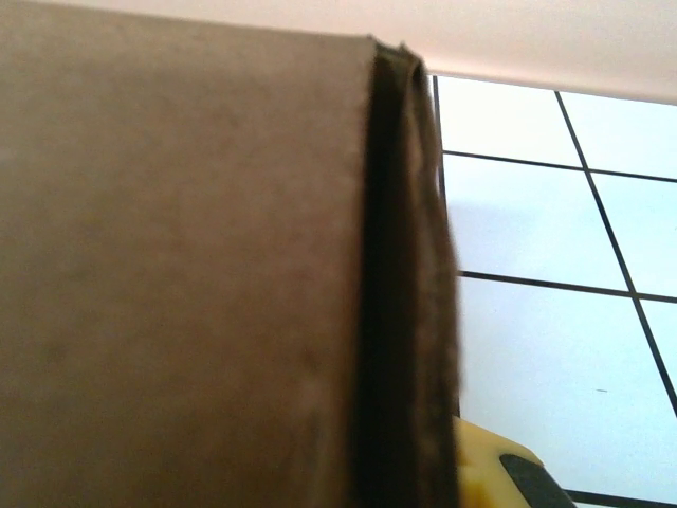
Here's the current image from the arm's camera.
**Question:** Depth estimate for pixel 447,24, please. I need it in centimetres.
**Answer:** About 34.1 centimetres.

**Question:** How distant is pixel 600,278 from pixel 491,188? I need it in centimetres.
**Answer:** That's roughly 8.0 centimetres.

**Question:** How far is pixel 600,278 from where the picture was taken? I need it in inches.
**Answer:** The depth is 8.8 inches.

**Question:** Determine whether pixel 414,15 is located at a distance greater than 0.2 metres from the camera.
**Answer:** yes

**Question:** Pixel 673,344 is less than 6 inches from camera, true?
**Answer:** no

